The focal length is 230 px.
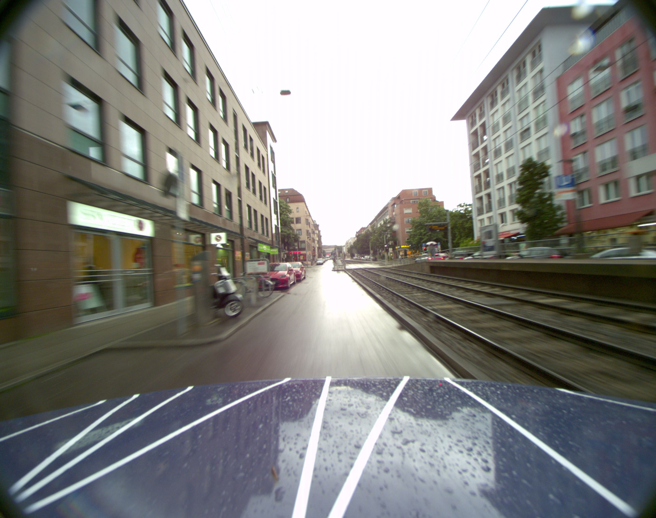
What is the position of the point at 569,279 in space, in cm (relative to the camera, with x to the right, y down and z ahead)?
(859, 64, 822)

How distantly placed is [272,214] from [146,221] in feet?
61.1

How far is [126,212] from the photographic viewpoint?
7.45 meters

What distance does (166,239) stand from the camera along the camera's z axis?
359 inches

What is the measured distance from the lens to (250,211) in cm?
1945

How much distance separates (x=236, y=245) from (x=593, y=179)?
27030 millimetres

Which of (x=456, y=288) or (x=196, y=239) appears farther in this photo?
(x=196, y=239)

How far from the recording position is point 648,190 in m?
14.7

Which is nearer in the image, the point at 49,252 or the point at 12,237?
the point at 12,237

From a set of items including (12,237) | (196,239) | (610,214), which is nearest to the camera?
(12,237)

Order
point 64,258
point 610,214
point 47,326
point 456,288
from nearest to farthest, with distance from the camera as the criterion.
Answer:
point 47,326
point 64,258
point 456,288
point 610,214

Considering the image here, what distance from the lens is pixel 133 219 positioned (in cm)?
768

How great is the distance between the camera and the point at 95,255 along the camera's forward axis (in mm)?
12351

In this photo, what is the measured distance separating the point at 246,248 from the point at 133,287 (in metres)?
9.60

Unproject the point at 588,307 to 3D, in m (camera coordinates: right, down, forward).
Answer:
(6.98, 1.25, 6.21)

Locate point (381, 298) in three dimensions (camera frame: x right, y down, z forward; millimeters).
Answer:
(1945, 1364, 8595)

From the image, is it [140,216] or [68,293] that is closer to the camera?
[68,293]

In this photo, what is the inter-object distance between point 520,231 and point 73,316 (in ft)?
107

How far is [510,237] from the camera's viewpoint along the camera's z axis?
28.5 meters

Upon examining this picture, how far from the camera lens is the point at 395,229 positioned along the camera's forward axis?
71.4 metres

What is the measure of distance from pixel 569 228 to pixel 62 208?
1136 inches

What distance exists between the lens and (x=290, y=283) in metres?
13.1

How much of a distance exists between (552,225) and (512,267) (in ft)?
47.4
